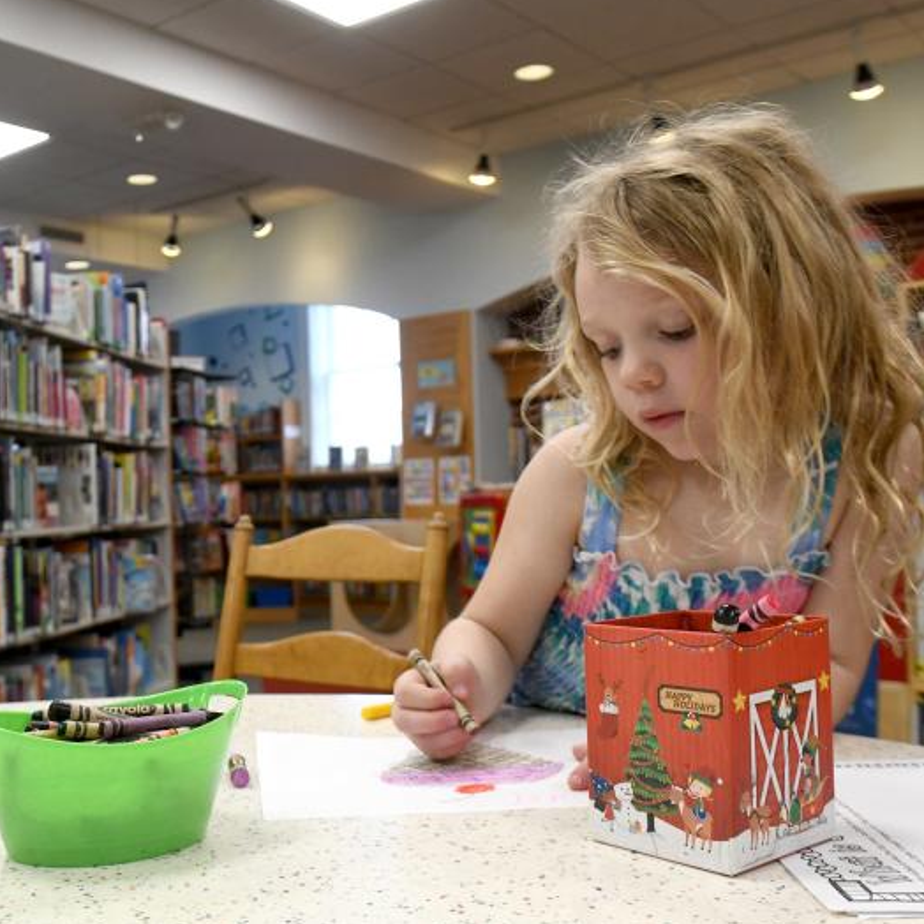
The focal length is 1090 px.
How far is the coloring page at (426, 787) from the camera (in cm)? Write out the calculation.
Endpoints: (254, 779), (571, 762)
Real size ~ 27.1 cm
Size in pixels = sqrt((571 - 254)**2 + (779 - 762)**2) = 317 px
Depth = focal length * real size / size in pixels = 1090 * 27.1 / 317 = 93.2 cm
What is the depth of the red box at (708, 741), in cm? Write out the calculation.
Endpoints: (724, 606), (724, 876)
Real size ~ 16.9 cm
Size in pixels = 876 - 606 = 270 px
Depth = focal length * real size / size in pixels = 1090 * 16.9 / 270 = 68.2 cm
